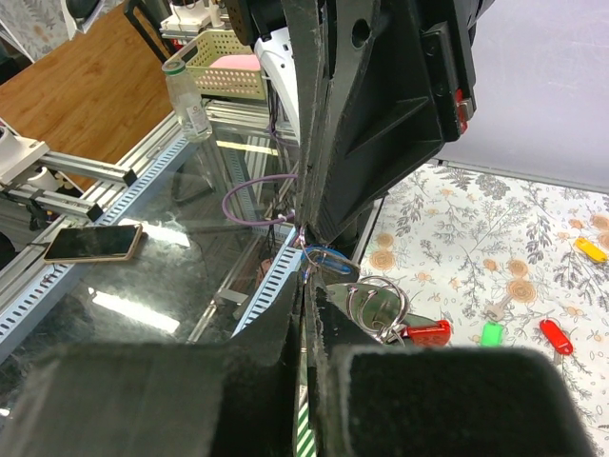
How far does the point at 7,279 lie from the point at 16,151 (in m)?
0.32

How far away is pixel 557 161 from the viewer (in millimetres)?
700

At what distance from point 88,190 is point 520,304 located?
0.83 metres

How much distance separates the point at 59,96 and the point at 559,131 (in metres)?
1.96

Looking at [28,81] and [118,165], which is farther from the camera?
[28,81]

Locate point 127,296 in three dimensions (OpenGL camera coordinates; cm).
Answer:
(-28.8, -10.2, -59.1)

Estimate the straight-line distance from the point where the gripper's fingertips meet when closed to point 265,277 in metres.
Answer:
0.45

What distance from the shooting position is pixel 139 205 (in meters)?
0.73

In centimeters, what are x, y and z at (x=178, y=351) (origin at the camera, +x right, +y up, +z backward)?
(-1.2, -1.1, -3.4)

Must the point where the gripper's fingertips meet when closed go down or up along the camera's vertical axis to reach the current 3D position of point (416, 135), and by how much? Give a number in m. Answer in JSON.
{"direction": "up", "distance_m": 0.064}

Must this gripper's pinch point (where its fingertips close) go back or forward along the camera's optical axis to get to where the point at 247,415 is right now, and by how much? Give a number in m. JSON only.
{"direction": "back", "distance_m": 0.112}

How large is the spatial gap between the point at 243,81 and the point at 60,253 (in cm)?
56.1

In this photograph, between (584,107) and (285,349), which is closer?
(285,349)

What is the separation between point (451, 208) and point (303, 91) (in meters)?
0.55

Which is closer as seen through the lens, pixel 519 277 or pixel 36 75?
pixel 519 277

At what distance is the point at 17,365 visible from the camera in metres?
0.53

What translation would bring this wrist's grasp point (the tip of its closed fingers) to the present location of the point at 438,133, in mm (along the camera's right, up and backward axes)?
(61, 64, -21)

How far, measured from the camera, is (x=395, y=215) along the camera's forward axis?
64.6 cm

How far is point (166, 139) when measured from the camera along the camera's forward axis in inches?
34.37

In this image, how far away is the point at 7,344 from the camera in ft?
1.82

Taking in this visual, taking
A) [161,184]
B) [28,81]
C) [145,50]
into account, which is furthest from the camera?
[145,50]

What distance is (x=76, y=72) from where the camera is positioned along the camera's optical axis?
1.76 m

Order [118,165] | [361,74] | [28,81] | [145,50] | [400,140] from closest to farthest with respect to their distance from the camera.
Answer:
[361,74] < [400,140] < [118,165] < [28,81] < [145,50]

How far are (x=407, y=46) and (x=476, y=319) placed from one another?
453mm

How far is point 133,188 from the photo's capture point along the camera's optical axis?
0.77 metres

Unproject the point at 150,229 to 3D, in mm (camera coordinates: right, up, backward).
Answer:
(-289, 5, -683)

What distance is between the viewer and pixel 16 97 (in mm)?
1550
